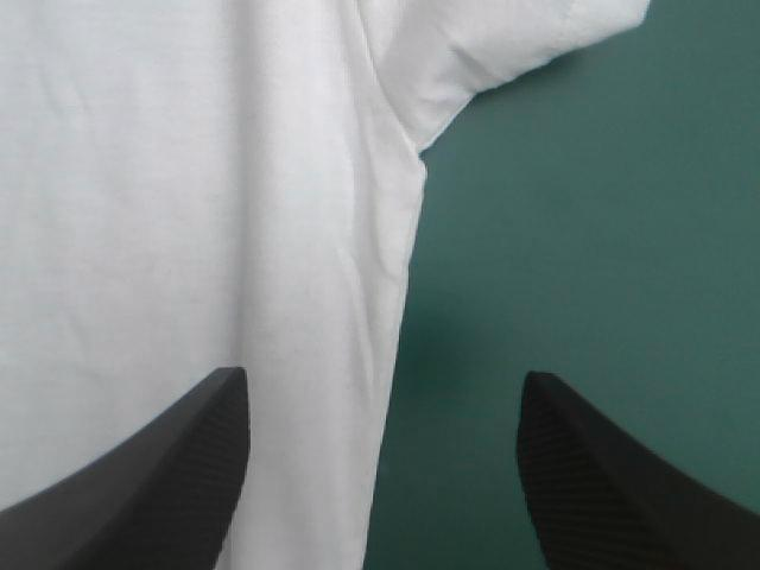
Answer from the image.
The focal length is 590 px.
Getting the TCP in line with the T-shirt at (211,169) takes 5.3 cm left and 3.4 cm up.
The forward offset of the T-shirt at (211,169) from the gripper's fingertips along the tool axis is 7.8 cm.
